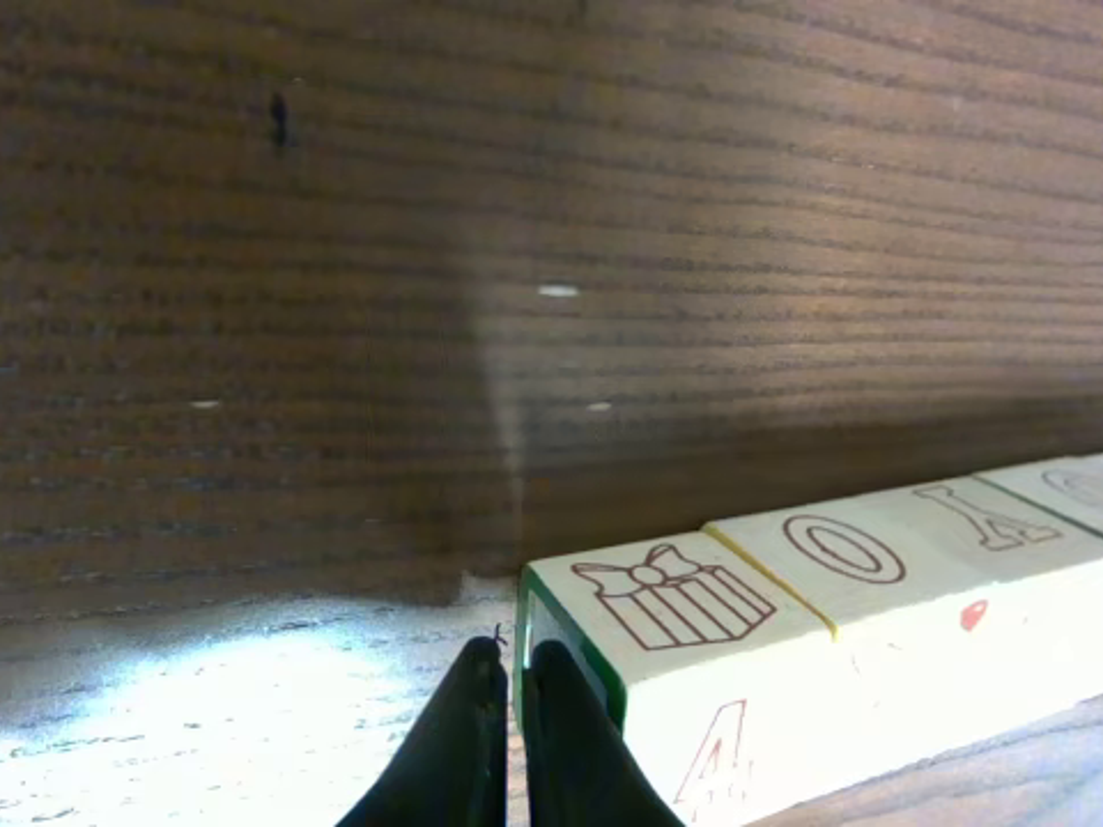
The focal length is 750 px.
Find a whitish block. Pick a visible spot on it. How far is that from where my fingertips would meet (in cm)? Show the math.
Where the fingertips would meet: pixel (509, 679), depth: about 9.5 cm
Whitish block: pixel (720, 674), depth: about 8.7 cm
Ahead = object depth - fingertip depth = 8.7 - 9.5 = -0.8 cm
Right of the fingertips: about 2.5 cm
Down from the fingertips: about -0.3 cm
Straight-line distance = sqrt(ahead^2 + right^2 + down^2) = sqrt((-0.8)^2 + 2.5^2 + (-0.3)^2) = 2.6 cm
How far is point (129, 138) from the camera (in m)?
0.072
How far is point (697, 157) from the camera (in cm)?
9.8
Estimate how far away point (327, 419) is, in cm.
8.9
